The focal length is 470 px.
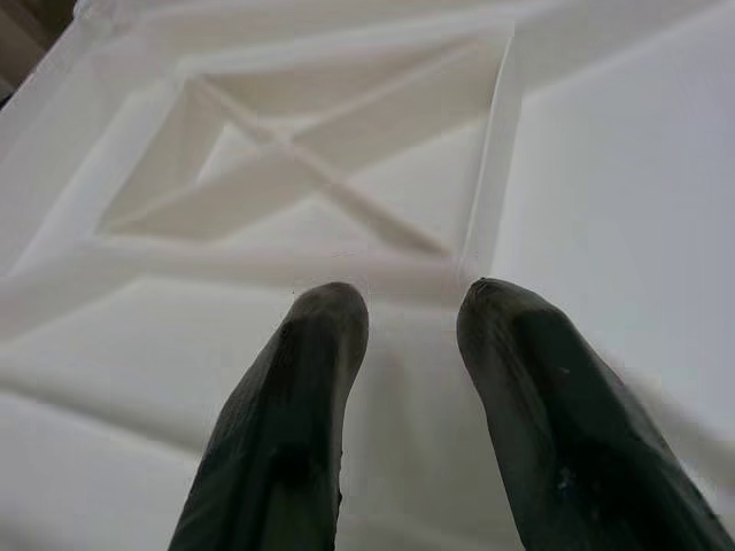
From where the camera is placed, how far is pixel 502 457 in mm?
73

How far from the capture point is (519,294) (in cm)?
8.6

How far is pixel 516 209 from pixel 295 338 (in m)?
0.103

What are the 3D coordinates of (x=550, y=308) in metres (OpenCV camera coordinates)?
(0.030, 0.005, 0.078)

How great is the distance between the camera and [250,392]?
6.7 centimetres

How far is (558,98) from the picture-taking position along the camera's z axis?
6.74 inches

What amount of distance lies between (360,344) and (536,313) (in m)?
0.032

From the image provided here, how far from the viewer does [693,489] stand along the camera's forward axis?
0.059 m

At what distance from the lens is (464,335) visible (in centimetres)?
9.2

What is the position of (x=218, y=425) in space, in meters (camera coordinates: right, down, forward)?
(-0.021, 0.021, 0.066)

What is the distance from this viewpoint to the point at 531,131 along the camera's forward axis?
0.167 m

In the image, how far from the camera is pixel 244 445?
0.198 feet

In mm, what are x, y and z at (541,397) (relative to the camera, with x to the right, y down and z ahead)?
(23, 16, 63)

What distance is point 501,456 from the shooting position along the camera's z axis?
0.074 m
